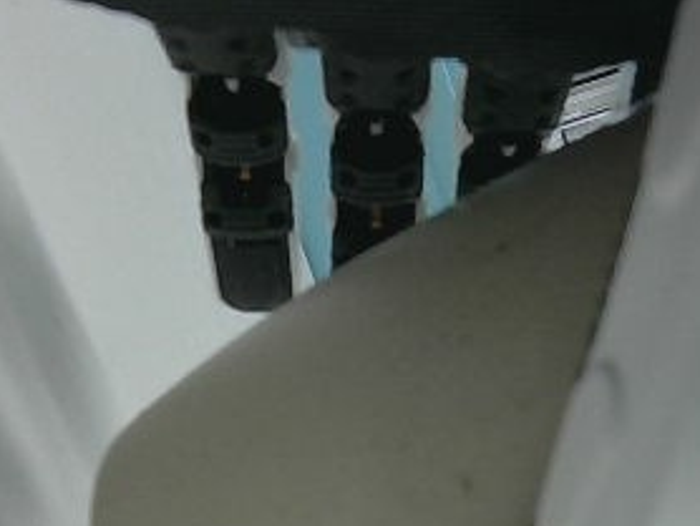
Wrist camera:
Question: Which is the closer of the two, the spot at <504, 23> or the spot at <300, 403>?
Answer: spot at <504, 23>

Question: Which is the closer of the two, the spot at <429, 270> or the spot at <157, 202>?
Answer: spot at <429, 270>

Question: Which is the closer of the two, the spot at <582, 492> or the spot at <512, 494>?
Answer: spot at <582, 492>

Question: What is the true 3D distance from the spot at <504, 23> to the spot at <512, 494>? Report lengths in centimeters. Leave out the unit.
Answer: 4.3

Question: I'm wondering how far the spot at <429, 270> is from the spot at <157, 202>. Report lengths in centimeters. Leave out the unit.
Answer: 25.1

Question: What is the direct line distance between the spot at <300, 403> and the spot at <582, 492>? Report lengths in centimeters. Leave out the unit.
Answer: 4.0

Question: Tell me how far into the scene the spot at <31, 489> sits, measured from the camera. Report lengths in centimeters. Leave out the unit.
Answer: 22.7

